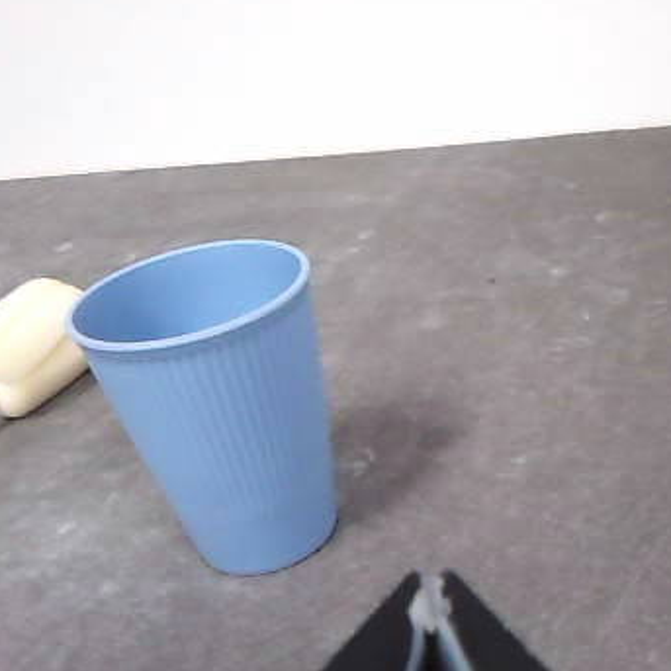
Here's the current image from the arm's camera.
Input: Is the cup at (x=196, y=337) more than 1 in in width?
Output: Yes
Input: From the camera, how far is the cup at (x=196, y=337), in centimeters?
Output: That's 25.4 cm.
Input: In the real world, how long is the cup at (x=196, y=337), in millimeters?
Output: Somewhere around 118 mm.
